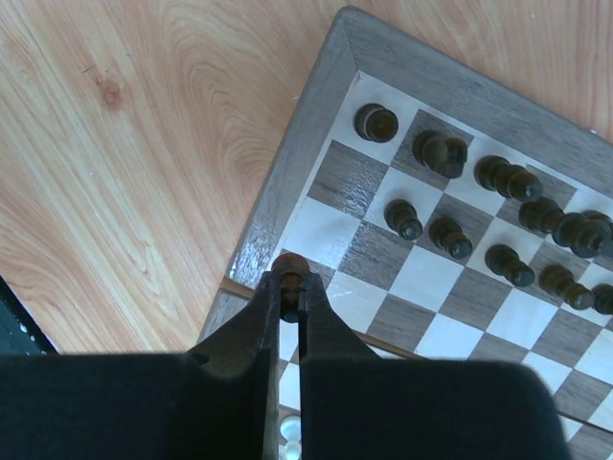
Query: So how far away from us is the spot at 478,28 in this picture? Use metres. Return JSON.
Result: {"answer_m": 0.202}
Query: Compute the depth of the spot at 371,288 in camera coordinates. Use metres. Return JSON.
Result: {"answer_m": 0.219}
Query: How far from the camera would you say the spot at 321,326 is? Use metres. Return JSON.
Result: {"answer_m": 0.094}
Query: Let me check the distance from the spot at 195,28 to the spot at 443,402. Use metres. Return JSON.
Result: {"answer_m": 0.215}
